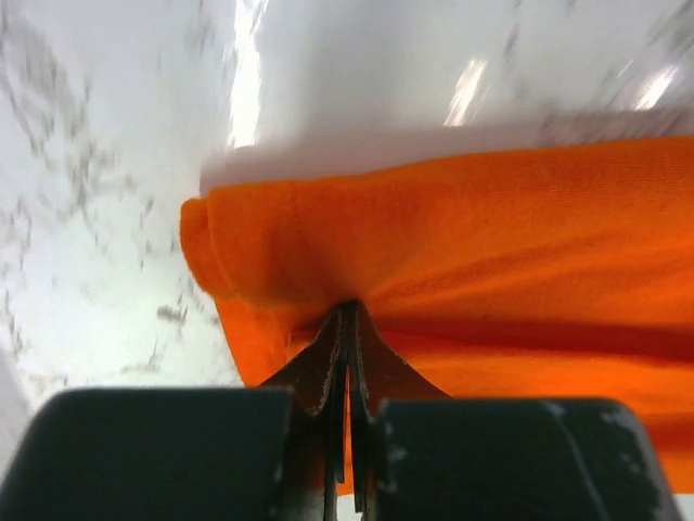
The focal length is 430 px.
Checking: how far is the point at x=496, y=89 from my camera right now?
Approximately 10.4cm
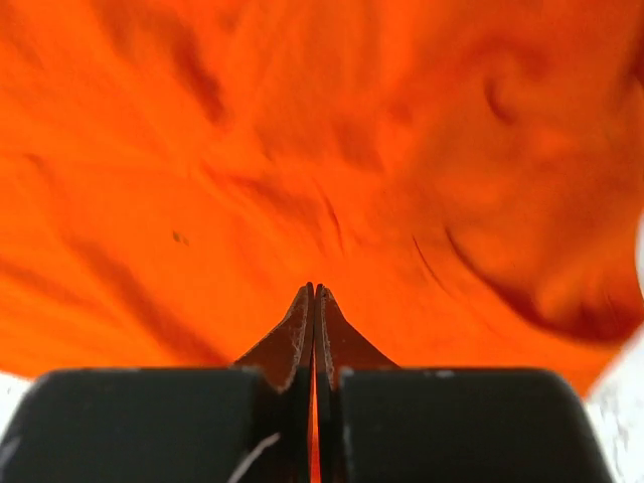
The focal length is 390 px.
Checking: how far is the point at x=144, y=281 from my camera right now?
Approximately 22.7cm
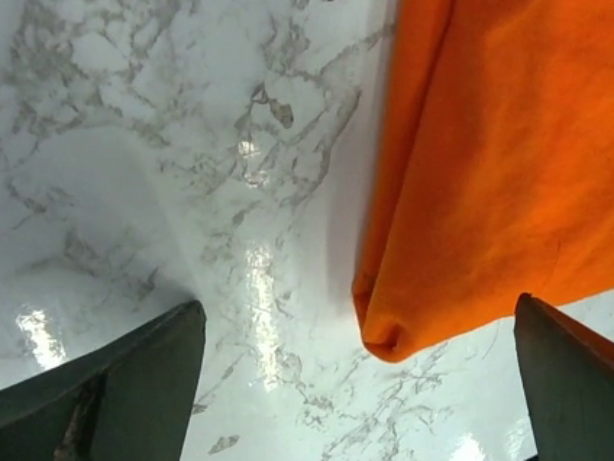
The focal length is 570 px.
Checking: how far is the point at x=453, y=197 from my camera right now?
Approximately 13.6cm
